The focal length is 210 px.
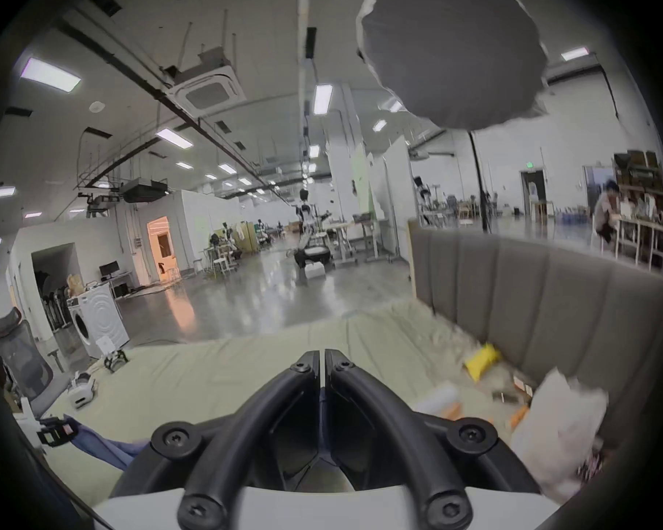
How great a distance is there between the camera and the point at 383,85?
2.045 feet

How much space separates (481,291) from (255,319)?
7.189ft

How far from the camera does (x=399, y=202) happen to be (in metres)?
2.799

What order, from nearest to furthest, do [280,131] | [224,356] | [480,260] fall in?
[480,260] → [224,356] → [280,131]

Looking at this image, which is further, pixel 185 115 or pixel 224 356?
pixel 185 115

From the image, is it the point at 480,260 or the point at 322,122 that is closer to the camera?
the point at 480,260

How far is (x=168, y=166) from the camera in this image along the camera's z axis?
5.182 m

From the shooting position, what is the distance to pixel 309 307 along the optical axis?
2.277 metres

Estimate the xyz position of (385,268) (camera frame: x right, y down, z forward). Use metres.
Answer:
(0.832, 0.048, 3.094)

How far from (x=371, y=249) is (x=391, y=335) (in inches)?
150.41

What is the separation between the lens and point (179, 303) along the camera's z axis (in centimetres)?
316.8

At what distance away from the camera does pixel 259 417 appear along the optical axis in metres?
0.053

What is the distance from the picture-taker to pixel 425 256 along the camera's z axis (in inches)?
30.88

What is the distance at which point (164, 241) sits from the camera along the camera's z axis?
565.4 cm

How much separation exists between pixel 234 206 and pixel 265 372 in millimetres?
7081

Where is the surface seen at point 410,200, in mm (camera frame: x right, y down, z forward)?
(982, -801, 2388)

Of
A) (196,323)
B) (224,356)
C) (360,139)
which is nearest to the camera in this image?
(224,356)

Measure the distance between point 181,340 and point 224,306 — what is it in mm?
929

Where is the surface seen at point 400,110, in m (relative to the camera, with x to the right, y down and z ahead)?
(2.451, -5.350, 5.660)

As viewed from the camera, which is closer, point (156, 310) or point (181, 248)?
point (156, 310)

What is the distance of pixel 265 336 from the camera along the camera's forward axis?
2.812ft

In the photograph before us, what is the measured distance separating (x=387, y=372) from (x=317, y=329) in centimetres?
39.2

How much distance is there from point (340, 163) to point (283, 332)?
549.1cm
